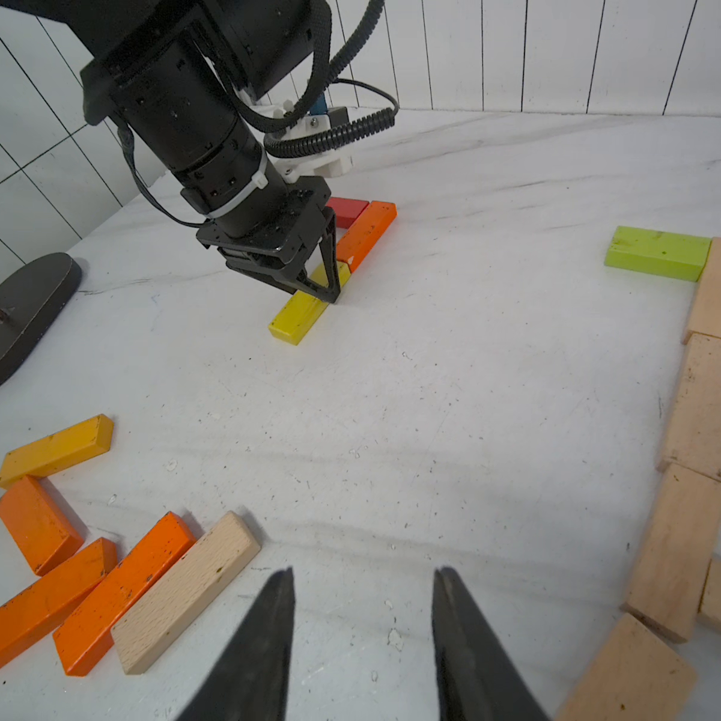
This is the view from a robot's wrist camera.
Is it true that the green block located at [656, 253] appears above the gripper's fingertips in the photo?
Yes.
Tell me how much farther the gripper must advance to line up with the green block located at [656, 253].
Around 23.5cm to go.
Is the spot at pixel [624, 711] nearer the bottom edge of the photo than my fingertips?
Yes.
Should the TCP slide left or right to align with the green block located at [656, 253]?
The green block located at [656, 253]? right.
